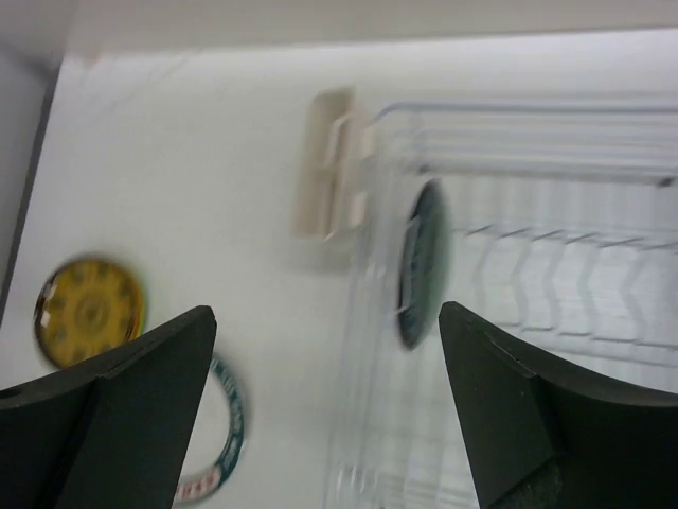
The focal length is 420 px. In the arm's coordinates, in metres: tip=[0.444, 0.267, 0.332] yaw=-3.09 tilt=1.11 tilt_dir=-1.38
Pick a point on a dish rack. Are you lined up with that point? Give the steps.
Dish rack: at (561, 188)
Going straight down, the gripper lands at: (408, 333)
Offset right in the image ≈ 0.154 m
Offset up in the image ≈ 0.142 m
Image right, in the arm's axes = (cos(yaw), sin(yaw)) = (cos(-3.09), sin(-3.09)) = (-0.999, -0.052)
Image up, in the arm's axes = (-sin(yaw), cos(yaw)) = (0.052, -0.999)
Move = offset right * image right + offset up * image up = 0.154 * (-0.999, -0.052) + 0.142 * (0.052, -0.999) = (-0.146, -0.150) m
Target = tip + move = (0.444, 0.267) + (-0.146, -0.150) = (0.298, 0.117) m
Distance to move = sqrt((-0.146)^2 + (-0.150)^2) = 0.209 m
Lined up (within 0.02 m)? 0.209 >= 0.02, so no
